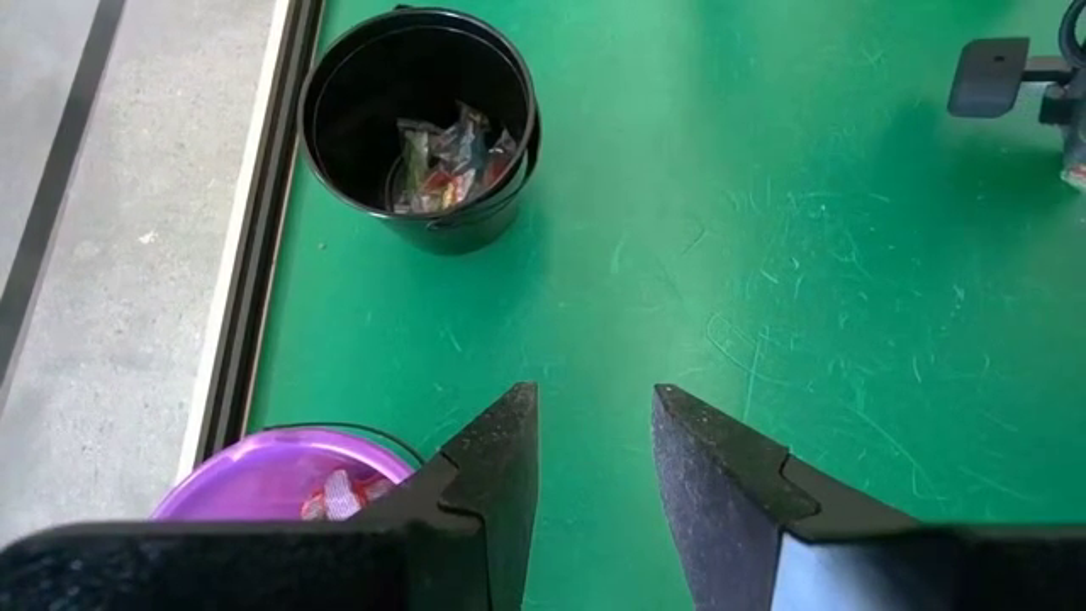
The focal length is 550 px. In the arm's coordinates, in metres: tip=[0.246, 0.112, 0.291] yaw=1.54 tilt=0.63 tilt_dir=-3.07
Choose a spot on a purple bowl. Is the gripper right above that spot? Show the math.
Purple bowl: at (255, 482)
Spot straight below the gripper: (594, 449)
Error right in the image ≈ -0.183 m
Error up in the image ≈ -0.021 m
Image right, in the arm's axes = (cos(yaw), sin(yaw)) = (cos(1.54), sin(1.54)) = (0.031, 1.000)
Image up, in the arm's axes = (-sin(yaw), cos(yaw)) = (-1.000, 0.031)
Move = error right × image right + error up × image up = -0.183 × (0.031, 1.000) + (-0.021) × (-1.000, 0.031) = (0.015, -0.184) m
New position = tip + move = (0.246, 0.112) + (0.015, -0.184) = (0.261, -0.072) m
Distance to move = √(0.015² + (-0.184)²) = 0.185 m
Lined up (within 0.02 m)? 0.185 ≥ 0.02, so no
